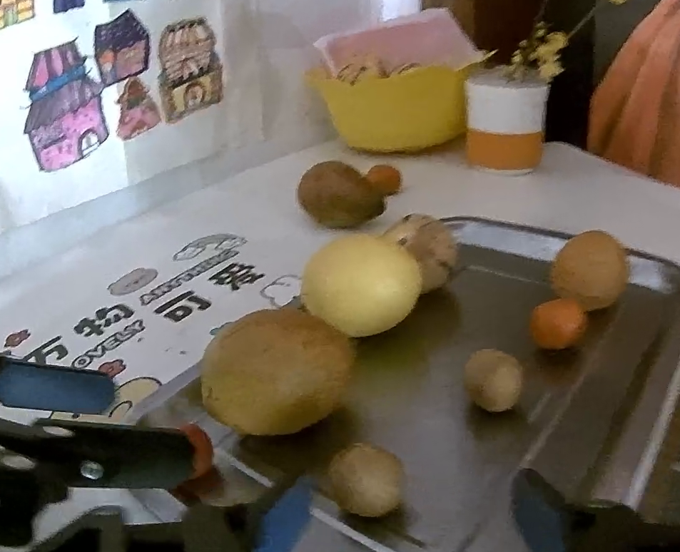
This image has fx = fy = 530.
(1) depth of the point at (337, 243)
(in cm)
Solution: about 28.7 centimetres
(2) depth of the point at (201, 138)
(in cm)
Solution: about 54.3 centimetres
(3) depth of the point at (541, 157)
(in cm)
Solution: about 56.3 centimetres
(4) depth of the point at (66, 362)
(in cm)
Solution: about 29.9 centimetres
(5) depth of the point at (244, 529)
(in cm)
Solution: about 8.2 centimetres
